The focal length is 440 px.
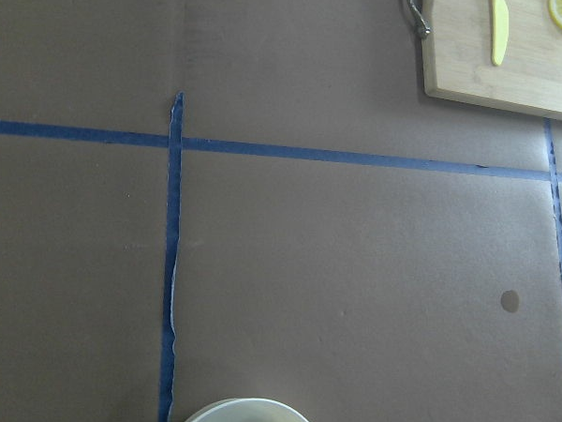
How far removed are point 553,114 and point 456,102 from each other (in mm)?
121

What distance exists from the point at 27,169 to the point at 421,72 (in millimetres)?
356

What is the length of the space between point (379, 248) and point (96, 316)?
0.765 feet

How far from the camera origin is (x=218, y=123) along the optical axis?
352mm

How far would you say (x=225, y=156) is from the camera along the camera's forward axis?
350 millimetres

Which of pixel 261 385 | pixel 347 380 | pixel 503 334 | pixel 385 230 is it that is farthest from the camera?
pixel 503 334

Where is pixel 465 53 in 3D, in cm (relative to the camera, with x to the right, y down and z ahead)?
(18.4, -15.7, 43.1)

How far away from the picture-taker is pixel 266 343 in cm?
33.8

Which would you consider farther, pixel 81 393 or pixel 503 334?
pixel 503 334

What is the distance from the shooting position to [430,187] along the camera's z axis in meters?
0.412

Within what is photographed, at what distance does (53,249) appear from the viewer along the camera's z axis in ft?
0.984

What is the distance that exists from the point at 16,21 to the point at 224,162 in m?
0.179

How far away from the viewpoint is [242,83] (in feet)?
1.194

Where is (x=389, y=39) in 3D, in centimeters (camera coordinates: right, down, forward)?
(10.5, -16.6, 42.1)

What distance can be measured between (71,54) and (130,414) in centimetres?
26.0

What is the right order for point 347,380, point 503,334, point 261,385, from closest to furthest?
point 261,385 < point 347,380 < point 503,334

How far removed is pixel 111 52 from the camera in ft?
1.090

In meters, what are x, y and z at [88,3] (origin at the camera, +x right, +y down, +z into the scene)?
(-0.147, -0.158, 0.332)

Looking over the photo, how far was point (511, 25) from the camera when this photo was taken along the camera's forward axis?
1.501 ft

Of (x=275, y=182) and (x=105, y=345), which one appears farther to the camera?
(x=275, y=182)

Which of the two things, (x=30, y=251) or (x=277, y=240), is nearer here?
(x=30, y=251)

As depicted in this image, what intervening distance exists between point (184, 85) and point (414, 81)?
0.732 ft

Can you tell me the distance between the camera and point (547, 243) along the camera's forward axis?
0.450m
